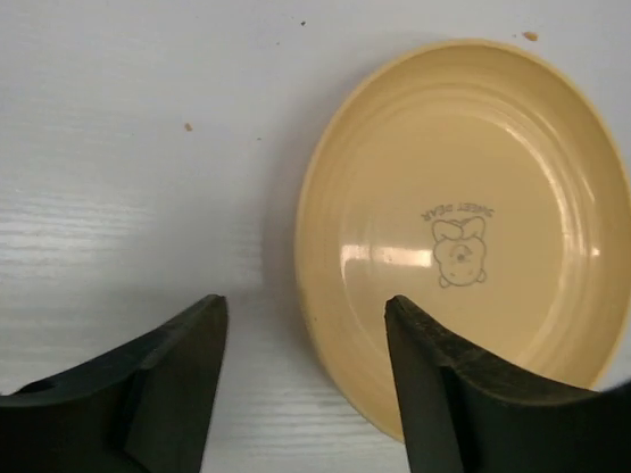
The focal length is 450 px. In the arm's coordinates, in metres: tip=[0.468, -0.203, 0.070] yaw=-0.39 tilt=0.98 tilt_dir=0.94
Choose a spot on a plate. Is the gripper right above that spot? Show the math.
Plate: at (465, 187)
Where the gripper would land: (272, 299)
Gap right in the picture ≈ 0.099 m
Gap up in the picture ≈ 0.055 m
Picture right, in the arm's axes = (cos(yaw), sin(yaw)) = (cos(-0.39), sin(-0.39)) = (0.925, -0.380)
Picture up, in the arm's axes = (-sin(yaw), cos(yaw)) = (0.380, 0.925)
Move = gap right × picture right + gap up × picture up = 0.099 × (0.925, -0.380) + 0.055 × (0.380, 0.925) = (0.112, 0.013) m
New position = tip + move = (0.468, -0.203) + (0.112, 0.013) = (0.580, -0.190) m
Length of the move = √(0.112² + 0.013²) = 0.113 m
Lined up (within 0.02 m)? 0.113 ≥ 0.02, so no
